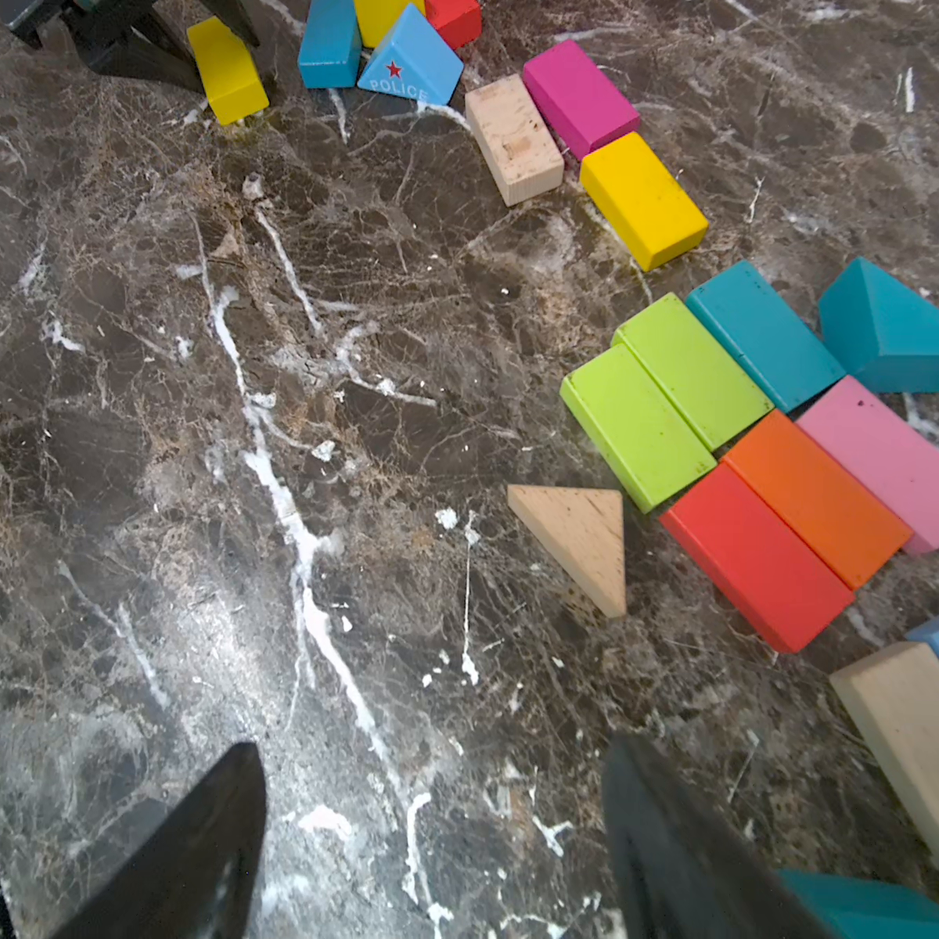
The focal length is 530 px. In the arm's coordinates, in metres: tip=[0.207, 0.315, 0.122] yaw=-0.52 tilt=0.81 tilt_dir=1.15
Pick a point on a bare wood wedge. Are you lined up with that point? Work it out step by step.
Bare wood wedge: at (580, 541)
Going straight down, the gripper lands at: (470, 713)
Error right in the picture ≈ 0.041 m
Error up in the picture ≈ 0.055 m
Picture right, in the arm's axes = (cos(yaw), sin(yaw)) = (cos(-0.52), sin(-0.52)) = (0.868, -0.497)
Picture up, in the arm's axes = (-sin(yaw), cos(yaw)) = (0.497, 0.868)
Move = error right * picture right + error up * picture up = 0.041 * (0.868, -0.497) + 0.055 * (0.497, 0.868) = (0.063, 0.027) m
Target = tip + move = (0.207, 0.315) + (0.063, 0.027) = (0.270, 0.342) m
Length of the move = sqrt(0.063^2 + 0.027^2) = 0.069 m
Lined up (within 0.02 m)? 0.069 >= 0.02, so no
